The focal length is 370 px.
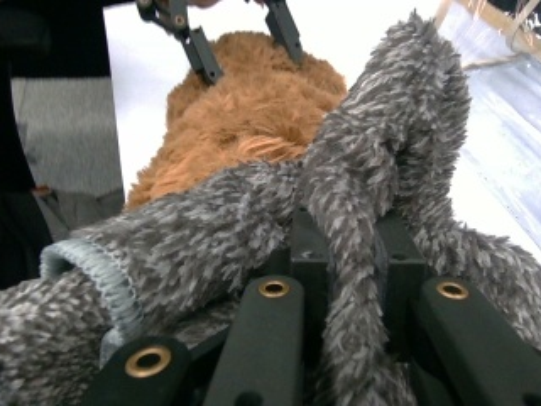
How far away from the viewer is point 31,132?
1391mm

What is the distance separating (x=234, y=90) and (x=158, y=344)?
17.4cm

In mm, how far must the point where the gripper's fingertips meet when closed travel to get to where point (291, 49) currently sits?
168

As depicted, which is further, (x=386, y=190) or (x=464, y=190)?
(x=464, y=190)

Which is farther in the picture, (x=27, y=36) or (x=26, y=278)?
(x=27, y=36)

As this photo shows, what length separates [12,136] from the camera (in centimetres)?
49.5

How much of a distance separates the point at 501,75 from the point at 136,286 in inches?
18.83

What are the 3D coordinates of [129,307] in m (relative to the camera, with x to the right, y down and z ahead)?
(-0.029, 0.022, 0.080)

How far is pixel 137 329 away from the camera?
8.1cm

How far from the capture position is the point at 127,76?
1.369ft

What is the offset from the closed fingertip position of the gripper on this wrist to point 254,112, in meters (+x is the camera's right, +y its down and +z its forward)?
(-0.027, -0.054, 0.083)

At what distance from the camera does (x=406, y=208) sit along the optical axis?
10.0cm

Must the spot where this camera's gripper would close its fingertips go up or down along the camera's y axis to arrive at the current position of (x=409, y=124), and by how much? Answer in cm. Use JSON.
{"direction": "up", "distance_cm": 2.7}

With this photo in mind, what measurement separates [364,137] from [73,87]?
1748mm

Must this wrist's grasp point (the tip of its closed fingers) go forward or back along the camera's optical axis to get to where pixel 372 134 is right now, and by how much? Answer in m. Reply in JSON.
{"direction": "back", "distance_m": 0.021}

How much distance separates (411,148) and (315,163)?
0.03 m

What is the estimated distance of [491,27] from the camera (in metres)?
0.49

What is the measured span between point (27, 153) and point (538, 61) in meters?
1.46

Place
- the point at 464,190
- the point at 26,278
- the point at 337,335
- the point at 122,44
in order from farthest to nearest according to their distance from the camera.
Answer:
1. the point at 122,44
2. the point at 26,278
3. the point at 464,190
4. the point at 337,335

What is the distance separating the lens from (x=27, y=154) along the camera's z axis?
1316 mm

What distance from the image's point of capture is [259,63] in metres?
0.23

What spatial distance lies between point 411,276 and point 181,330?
0.05 m

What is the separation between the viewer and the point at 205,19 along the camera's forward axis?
0.50m

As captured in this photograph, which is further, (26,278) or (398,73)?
(26,278)

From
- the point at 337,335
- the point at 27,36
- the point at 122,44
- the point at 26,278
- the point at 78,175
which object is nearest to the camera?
the point at 337,335

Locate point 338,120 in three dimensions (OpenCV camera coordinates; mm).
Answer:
(18, -21, 95)

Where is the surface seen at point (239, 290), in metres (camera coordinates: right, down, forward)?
(-0.007, 0.022, 0.092)
